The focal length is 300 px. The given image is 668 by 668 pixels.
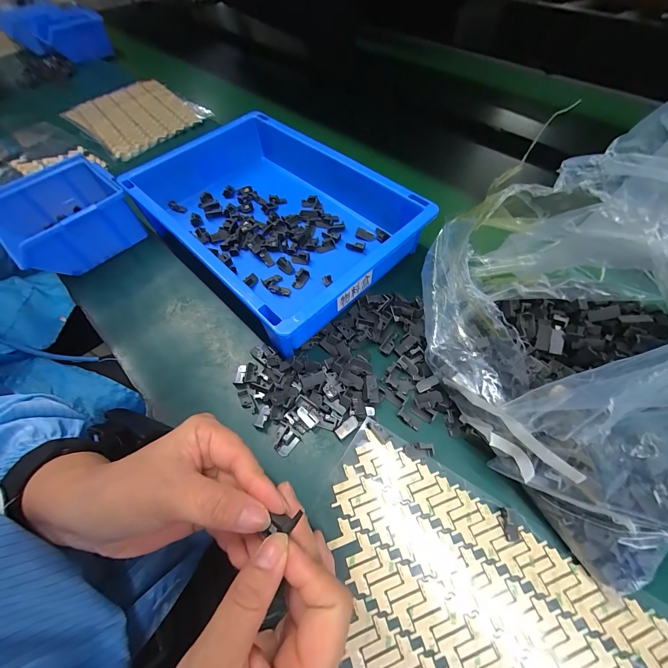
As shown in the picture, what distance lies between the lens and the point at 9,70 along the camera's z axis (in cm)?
67.5

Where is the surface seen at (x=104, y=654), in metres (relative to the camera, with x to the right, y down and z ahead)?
(-0.139, 0.194, 0.180)

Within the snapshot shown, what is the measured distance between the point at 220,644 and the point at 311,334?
21.4 cm

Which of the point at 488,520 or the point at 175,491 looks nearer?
the point at 175,491

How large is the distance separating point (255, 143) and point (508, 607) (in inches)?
21.57

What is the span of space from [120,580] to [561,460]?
33.6 cm

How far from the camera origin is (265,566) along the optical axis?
0.139 m

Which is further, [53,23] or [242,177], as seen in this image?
[53,23]

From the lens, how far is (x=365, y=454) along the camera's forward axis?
24.3cm

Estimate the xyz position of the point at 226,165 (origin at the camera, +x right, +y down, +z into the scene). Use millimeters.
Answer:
(-152, -238, 420)

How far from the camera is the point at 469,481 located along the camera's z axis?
23.7cm

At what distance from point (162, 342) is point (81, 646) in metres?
0.226

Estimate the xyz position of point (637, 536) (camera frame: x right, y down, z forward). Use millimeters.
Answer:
(186, 124, 182)

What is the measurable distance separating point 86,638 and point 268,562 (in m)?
0.148

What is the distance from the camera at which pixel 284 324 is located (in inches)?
9.35

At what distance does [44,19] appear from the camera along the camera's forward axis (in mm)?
664

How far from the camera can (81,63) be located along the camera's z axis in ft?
2.180

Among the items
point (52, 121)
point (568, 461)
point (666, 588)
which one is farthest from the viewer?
point (52, 121)

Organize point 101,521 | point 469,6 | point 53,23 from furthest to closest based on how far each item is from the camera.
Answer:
point 469,6 → point 53,23 → point 101,521

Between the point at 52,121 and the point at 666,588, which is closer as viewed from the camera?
the point at 666,588

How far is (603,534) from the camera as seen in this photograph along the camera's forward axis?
0.190 meters

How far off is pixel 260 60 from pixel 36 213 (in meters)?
0.652

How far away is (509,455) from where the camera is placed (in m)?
0.210
